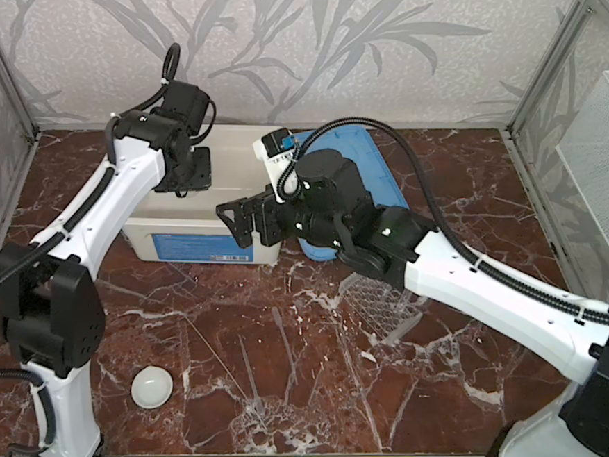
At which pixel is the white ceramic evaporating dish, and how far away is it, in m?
(151, 387), 0.839 m
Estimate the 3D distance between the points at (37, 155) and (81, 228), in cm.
75.0
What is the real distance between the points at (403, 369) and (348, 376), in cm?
9.6
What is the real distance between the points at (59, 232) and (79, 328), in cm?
9.6
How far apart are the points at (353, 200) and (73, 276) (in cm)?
30.6
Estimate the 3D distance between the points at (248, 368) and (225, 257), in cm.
20.3
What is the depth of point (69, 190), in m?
1.12
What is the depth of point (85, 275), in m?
0.49
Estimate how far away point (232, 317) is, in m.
0.94
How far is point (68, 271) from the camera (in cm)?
48.5
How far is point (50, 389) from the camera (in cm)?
55.3
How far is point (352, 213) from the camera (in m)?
0.58
